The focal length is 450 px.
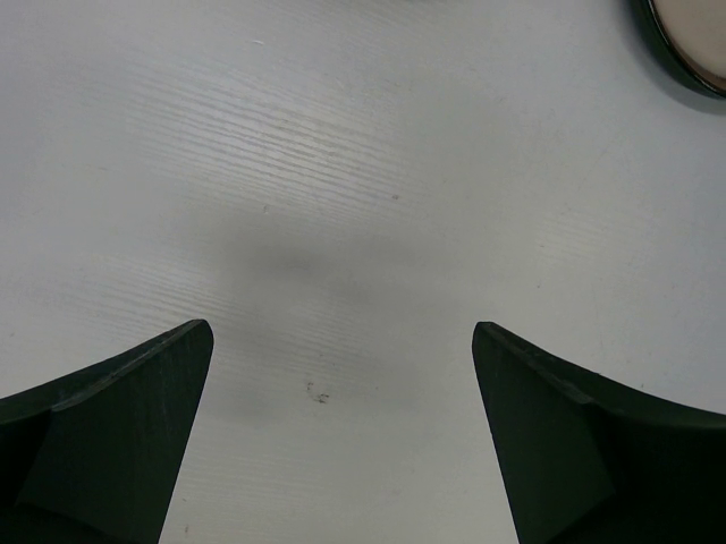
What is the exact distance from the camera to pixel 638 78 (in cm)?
27.4

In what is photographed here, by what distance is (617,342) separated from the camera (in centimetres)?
30.5

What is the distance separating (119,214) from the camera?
23.3 cm

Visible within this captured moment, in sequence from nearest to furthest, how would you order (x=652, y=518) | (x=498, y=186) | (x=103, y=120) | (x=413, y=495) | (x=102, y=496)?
1. (x=652, y=518)
2. (x=102, y=496)
3. (x=103, y=120)
4. (x=498, y=186)
5. (x=413, y=495)

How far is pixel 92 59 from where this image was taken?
8.61 inches

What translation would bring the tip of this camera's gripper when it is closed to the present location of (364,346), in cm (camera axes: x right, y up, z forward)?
(0.9, -2.4, 12.2)

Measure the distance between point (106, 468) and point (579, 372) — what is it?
10.1 centimetres

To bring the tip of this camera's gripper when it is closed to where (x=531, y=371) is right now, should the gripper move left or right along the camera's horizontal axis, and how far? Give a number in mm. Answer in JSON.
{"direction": "right", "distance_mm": 45}

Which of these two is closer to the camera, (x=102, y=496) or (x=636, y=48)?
(x=102, y=496)

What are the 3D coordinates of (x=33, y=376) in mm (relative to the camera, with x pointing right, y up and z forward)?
(-177, -53, 239)

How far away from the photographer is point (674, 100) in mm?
281

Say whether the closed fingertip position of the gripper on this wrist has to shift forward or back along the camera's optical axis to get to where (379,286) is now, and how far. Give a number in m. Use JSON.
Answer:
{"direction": "forward", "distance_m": 0.117}

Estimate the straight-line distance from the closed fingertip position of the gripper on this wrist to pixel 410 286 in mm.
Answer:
126

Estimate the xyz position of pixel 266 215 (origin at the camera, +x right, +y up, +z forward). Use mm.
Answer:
(-51, 35, 247)

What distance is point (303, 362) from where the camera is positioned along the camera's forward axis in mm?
266

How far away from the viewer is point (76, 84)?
0.719 feet

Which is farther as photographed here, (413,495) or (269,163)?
(413,495)

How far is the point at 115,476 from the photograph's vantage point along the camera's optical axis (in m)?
0.091

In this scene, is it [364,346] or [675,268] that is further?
[675,268]

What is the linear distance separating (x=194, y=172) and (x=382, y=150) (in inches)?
4.10

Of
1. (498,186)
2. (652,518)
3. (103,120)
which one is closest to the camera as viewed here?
(652,518)

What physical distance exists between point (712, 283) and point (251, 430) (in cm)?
33.2

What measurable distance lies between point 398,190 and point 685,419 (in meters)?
0.208

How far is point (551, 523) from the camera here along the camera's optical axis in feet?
0.299

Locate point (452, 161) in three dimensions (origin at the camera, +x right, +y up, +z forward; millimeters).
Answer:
(55, 69, 261)

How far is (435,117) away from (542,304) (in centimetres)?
13.8

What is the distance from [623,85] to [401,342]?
0.212 metres
